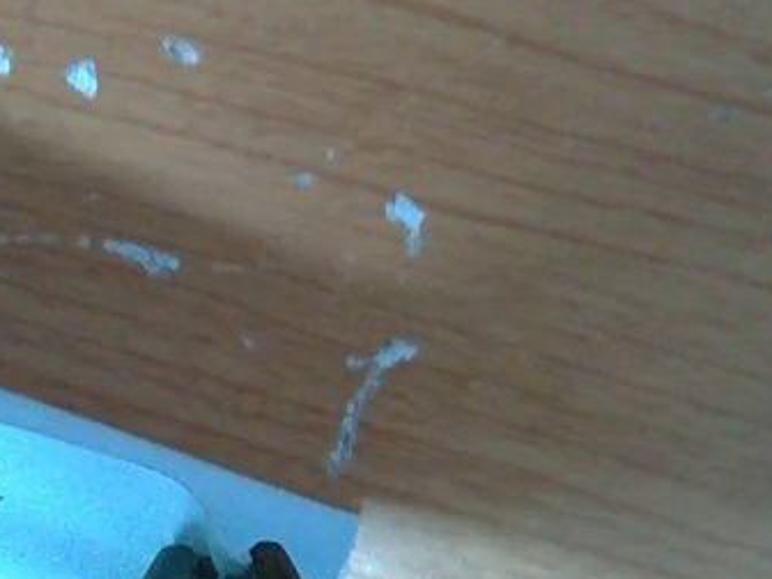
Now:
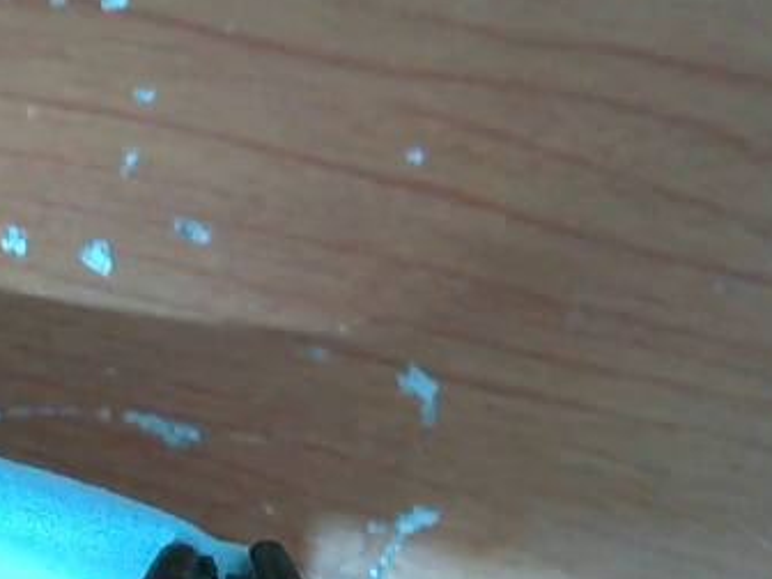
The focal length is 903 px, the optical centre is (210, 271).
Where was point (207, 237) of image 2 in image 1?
[197, 58]
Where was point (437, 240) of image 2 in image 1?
[432, 62]
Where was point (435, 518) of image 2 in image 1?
[414, 352]
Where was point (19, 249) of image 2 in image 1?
[3, 69]
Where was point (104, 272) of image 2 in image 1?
[90, 93]
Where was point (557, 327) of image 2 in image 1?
[548, 155]
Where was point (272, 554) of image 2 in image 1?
on the gripper
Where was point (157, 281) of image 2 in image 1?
[143, 103]
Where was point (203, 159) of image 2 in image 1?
out of view
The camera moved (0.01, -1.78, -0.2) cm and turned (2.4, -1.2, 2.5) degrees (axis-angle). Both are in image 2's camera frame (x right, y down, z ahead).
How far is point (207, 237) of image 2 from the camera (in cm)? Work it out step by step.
In image 1: (197, 58)
Lens distortion: small
Without the rotation = (197, 58) rotated by (-2.4, 1.2, -2.5) degrees = (208, 98)
Shift in y = 98 - 237 = -139 px
Pixels from centre = 98 - 271 = -173 px
Depth = (focal length * move down - pixels from centre * move ahead) / shift = (903 * (-1.78) - (-173) * (-0.2)) / (-139) = (-1607.34 - 34.6) / (-139) = -1641.94 / (-139) = 11.8 cm
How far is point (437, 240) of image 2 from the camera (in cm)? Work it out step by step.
In image 1: (432, 62)
Lens distortion: small
Without the rotation = (432, 62) rotated by (-2.4, 1.2, -2.5) degrees = (442, 91)
Shift in y = 91 - 240 = -149 px
Pixels from centre = 91 - 271 = -180 px
Depth = (focal length * move down - pixels from centre * move ahead) / shift = (903 * (-1.78) - (-180) * (-0.2)) / (-149) = (-1607.34 - 36) / (-149) = -1643.34 / (-149) = 11.0 cm
